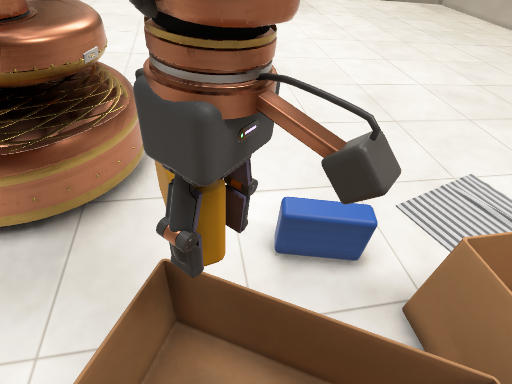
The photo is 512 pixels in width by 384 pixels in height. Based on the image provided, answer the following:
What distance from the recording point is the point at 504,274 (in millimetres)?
561

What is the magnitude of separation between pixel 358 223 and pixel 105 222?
54.9 cm

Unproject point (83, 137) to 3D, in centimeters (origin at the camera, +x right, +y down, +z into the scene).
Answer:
(-35.6, -11.2, 61.7)

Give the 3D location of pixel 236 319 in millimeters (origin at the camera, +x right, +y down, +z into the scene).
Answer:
(-29, 188, 442)

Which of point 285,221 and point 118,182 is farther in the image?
point 118,182

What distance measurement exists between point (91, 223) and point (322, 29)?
6.830 feet

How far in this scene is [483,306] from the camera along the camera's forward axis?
41.3 cm

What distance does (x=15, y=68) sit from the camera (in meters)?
0.547

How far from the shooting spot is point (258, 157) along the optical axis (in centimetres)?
91.8

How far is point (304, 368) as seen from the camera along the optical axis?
1.548ft

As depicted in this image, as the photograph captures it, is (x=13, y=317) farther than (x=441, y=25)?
No

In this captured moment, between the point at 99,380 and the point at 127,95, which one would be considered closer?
the point at 99,380

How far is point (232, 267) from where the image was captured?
0.622 meters

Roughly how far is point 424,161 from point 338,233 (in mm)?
580

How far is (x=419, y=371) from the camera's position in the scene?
366mm

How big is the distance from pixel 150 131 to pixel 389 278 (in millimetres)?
625

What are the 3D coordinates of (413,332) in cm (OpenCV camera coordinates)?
(29.2, 26.0, 55.4)

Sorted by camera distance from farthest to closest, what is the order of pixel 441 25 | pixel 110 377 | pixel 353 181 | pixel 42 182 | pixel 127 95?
pixel 441 25
pixel 127 95
pixel 42 182
pixel 110 377
pixel 353 181

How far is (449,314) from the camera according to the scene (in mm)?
470

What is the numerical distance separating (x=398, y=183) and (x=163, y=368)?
30.06 inches

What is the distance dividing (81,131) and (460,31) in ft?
9.950

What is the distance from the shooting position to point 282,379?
47.2cm

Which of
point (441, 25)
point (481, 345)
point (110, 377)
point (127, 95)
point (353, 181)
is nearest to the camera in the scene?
point (353, 181)
